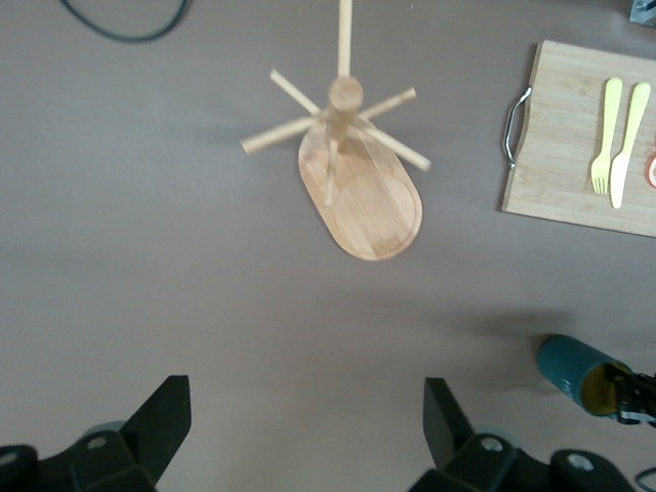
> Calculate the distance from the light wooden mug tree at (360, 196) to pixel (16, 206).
approx. 0.495 m
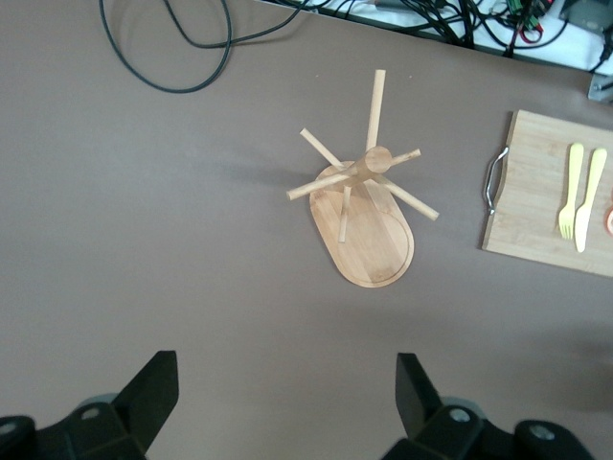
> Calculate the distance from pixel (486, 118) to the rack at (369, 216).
approx. 0.261 m
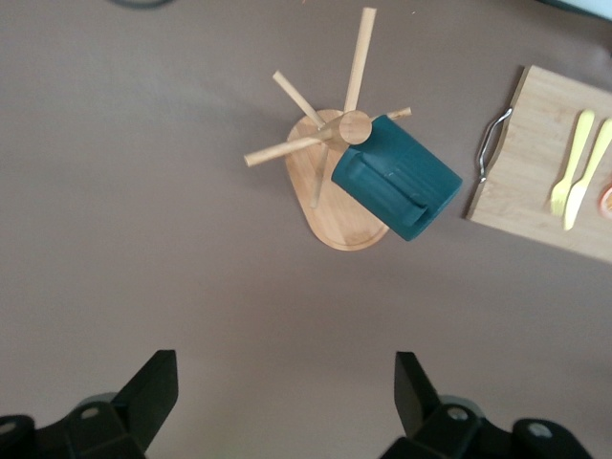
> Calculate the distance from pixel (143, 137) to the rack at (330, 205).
approx. 0.291 m
